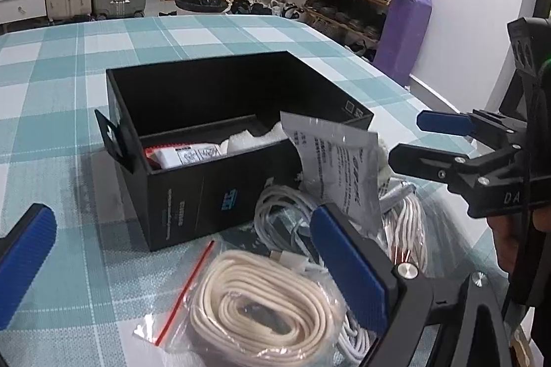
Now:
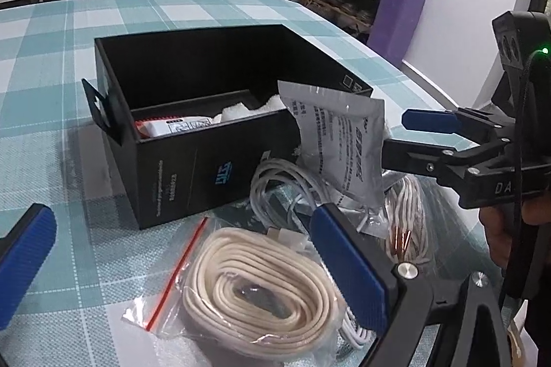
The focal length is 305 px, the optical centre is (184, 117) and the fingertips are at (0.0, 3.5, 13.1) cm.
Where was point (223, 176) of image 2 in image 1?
[229, 202]
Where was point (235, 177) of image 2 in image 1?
[240, 202]
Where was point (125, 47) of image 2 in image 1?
[135, 78]
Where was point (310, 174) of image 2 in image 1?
[312, 199]
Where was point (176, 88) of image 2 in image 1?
[184, 115]
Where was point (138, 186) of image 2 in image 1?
[149, 212]
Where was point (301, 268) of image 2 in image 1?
[301, 288]
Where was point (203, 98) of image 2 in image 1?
[211, 124]
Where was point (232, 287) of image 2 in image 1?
[235, 306]
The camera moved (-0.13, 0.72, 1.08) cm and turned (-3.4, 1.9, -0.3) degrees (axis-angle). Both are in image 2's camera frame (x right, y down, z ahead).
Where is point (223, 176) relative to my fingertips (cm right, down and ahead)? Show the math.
Same point in image 1: (229, 202)
Lens distortion: small
With the camera's turn undone = (229, 202) rotated by (3.4, -1.9, 0.3) degrees = (218, 183)
Disparity in y = 183 - 176 = 7 px, too small to triangulate
Depth: about 17.3 cm
Right of the camera = (x - centre x) * depth / focal length = (223 - 184) * 17.3 / 305 = 2.2 cm
Down from the camera = (y - centre y) * depth / focal length = (176 - 117) * 17.3 / 305 = 3.3 cm
From the fingertips = (right, down, depth) - fingertips = (2.2, 3.3, 17.3) - (0.0, 3.5, 13.1) = (2.2, -0.2, 4.2) cm
If I closed now, would that point be between the fingertips? no
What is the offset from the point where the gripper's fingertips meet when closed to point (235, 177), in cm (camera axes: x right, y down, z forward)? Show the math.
Same point in image 1: (240, 202)
Lens distortion: small
With the camera's turn undone = (240, 202) rotated by (3.4, -1.9, 0.3) degrees = (228, 183)
Disparity in x = 228 - 235 = -7 px, too small to triangulate
Depth: about 17.8 cm
Right of the camera = (x - centre x) * depth / focal length = (235 - 184) * 17.8 / 305 = 3.0 cm
Down from the camera = (y - centre y) * depth / focal length = (177 - 117) * 17.8 / 305 = 3.5 cm
From the fingertips = (right, down, depth) - fingertips = (3.0, 3.5, 17.8) - (0.0, 3.5, 13.1) = (3.0, 0.0, 4.7) cm
If I closed now, would that point be between the fingertips? no
